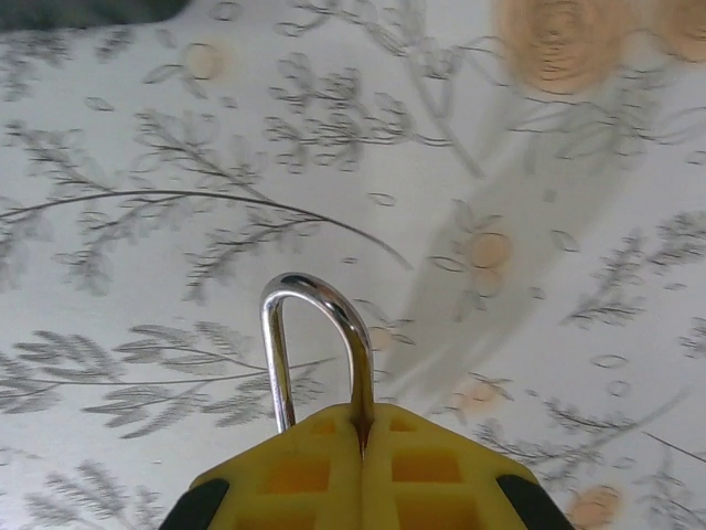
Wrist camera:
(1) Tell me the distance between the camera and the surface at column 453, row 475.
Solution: 6.9 cm.
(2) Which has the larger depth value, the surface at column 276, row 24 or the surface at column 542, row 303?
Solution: The surface at column 542, row 303.
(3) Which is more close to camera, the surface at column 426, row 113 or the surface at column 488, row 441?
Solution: The surface at column 426, row 113.
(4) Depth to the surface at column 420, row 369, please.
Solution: 13.5 cm.
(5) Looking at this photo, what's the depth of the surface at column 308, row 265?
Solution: 12.3 cm.
